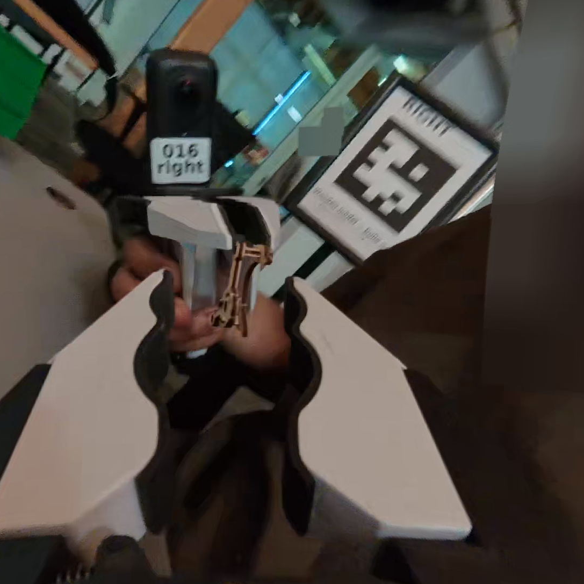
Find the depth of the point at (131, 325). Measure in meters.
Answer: about 0.100 meters
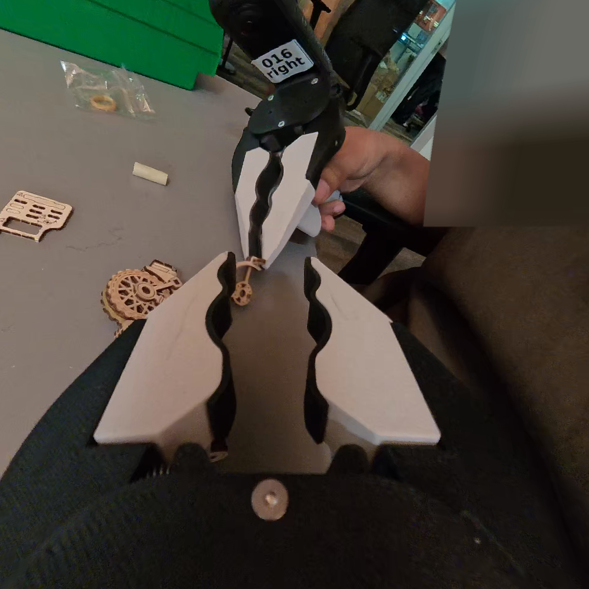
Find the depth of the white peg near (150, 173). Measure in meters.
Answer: about 0.235 meters
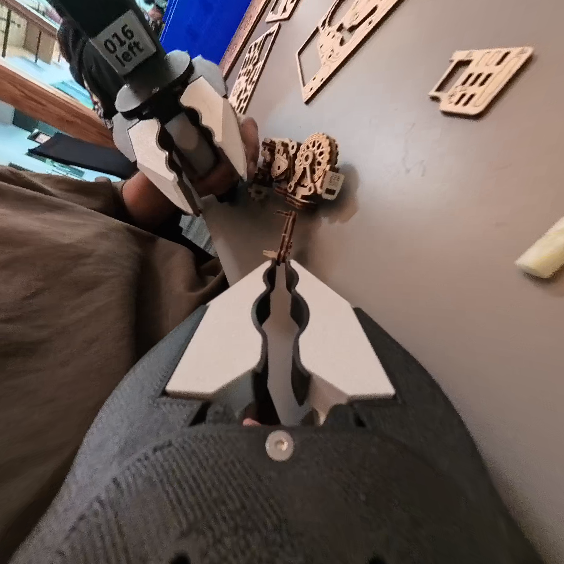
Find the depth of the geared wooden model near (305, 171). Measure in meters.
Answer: about 0.166 meters
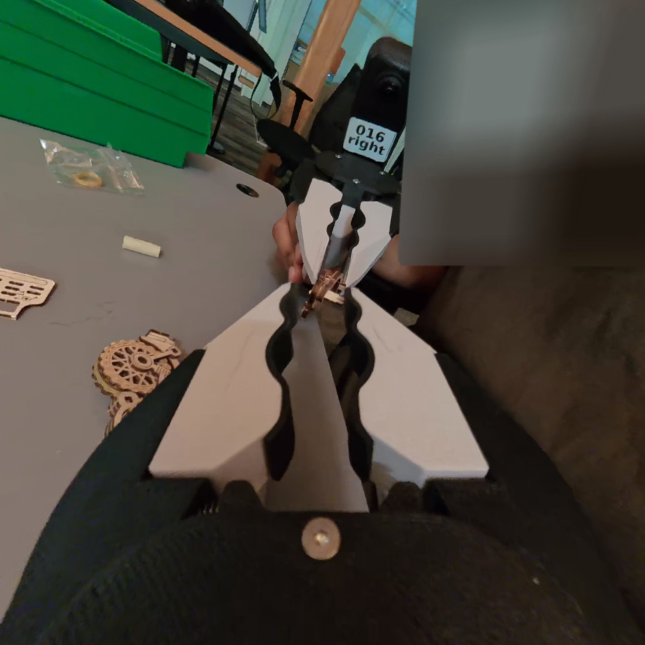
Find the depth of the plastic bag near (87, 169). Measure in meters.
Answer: about 0.291 meters
